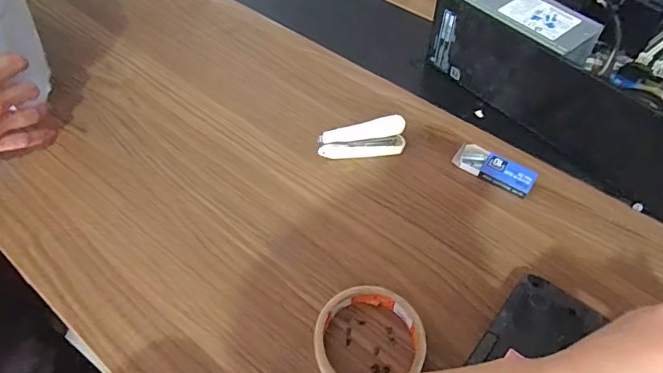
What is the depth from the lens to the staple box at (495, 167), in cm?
47.9
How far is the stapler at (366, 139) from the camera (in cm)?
48.4
